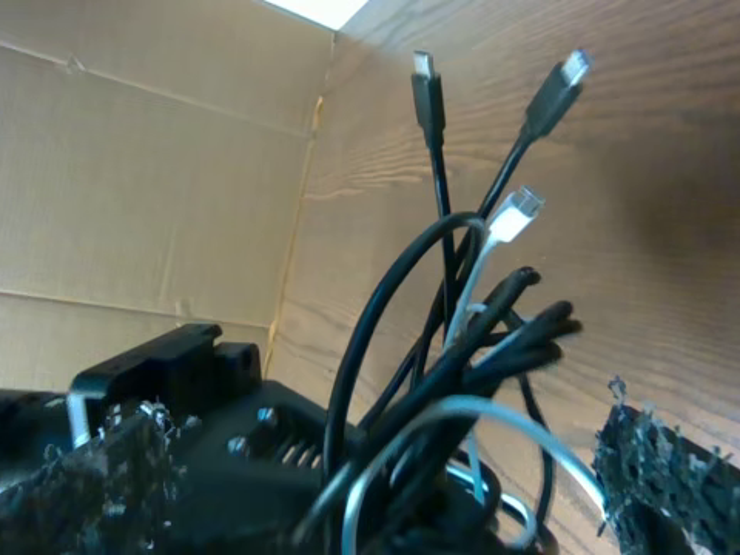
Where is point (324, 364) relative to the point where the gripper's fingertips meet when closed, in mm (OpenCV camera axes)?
(-67, 94, 647)

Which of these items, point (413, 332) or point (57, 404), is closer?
point (57, 404)

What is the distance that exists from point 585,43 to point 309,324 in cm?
58.2

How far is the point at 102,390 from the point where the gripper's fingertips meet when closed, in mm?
89

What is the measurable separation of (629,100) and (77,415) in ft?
1.194

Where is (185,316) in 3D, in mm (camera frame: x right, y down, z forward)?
(-341, 73, 925)

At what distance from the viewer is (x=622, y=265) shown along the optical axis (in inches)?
12.73

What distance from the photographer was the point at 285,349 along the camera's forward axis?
0.918 metres

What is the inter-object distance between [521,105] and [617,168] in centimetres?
13.3

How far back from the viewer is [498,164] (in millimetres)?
457

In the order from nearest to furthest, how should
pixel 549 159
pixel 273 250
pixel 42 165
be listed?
pixel 549 159 < pixel 42 165 < pixel 273 250

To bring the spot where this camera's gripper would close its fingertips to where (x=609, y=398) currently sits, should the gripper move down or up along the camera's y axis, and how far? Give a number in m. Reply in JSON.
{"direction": "down", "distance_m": 0.042}

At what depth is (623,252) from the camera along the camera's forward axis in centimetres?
32.4

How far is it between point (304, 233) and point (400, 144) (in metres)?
0.343

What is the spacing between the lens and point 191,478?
138 millimetres

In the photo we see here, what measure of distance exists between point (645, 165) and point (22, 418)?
35.7 centimetres

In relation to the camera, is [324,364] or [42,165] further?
[42,165]

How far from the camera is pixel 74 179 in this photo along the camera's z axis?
32.74 inches

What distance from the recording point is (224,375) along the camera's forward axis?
7.14 inches

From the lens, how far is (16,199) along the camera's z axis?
80.1cm

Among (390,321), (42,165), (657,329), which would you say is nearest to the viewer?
(657,329)

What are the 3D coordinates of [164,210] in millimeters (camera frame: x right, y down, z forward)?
(-369, -120, 893)

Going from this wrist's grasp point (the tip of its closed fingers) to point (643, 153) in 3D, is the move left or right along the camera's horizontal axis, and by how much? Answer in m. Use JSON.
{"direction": "right", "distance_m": 0.179}

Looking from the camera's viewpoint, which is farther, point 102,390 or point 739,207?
point 739,207

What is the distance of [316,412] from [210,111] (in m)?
0.858

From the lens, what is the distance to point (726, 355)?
10.17 inches

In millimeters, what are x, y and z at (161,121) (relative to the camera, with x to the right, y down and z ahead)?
(-369, -277, 879)
